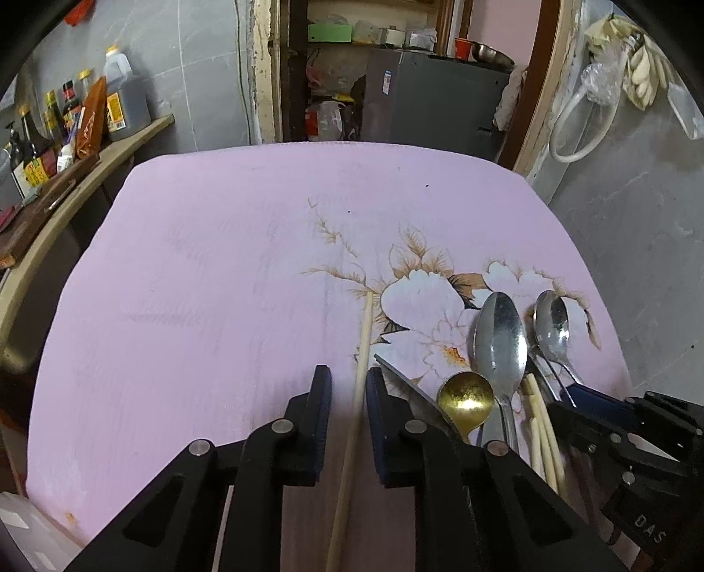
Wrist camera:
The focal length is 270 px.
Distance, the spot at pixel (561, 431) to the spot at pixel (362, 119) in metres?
1.469m

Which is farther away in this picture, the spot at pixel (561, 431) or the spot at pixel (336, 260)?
The spot at pixel (336, 260)

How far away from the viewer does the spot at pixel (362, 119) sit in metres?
1.147m

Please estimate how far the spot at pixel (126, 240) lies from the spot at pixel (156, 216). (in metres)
0.034m

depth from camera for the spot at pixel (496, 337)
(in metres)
0.125m

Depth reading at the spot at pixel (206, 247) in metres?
0.166m

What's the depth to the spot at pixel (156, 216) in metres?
0.181m

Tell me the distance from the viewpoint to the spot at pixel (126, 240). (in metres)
0.166m

